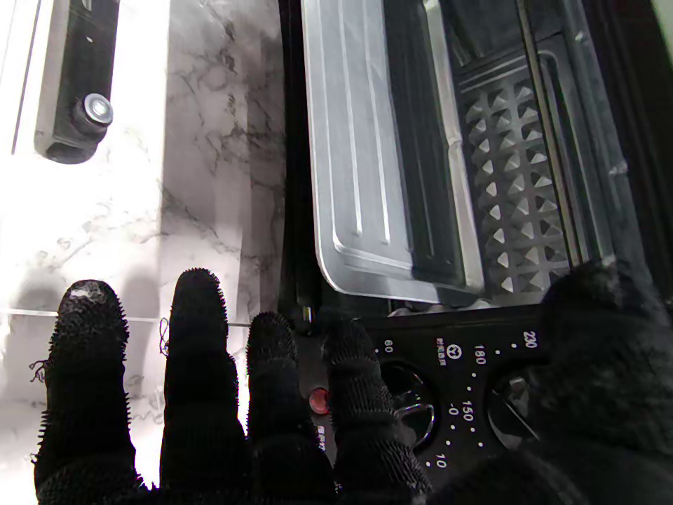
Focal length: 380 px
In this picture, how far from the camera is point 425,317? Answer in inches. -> approximately 7.0 inches
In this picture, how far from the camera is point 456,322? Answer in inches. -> approximately 6.7 inches
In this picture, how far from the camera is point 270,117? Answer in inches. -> approximately 10.5 inches
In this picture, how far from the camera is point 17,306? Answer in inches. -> approximately 4.8 inches
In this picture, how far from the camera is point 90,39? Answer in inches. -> approximately 5.4 inches
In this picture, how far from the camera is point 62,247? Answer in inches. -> approximately 5.4 inches
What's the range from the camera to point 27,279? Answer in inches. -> approximately 4.9 inches
